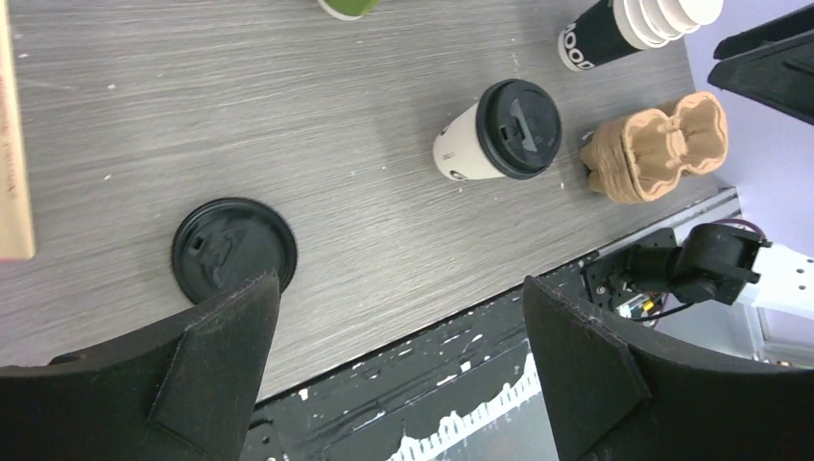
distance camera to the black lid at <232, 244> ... 33.0 cm
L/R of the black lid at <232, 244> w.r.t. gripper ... left
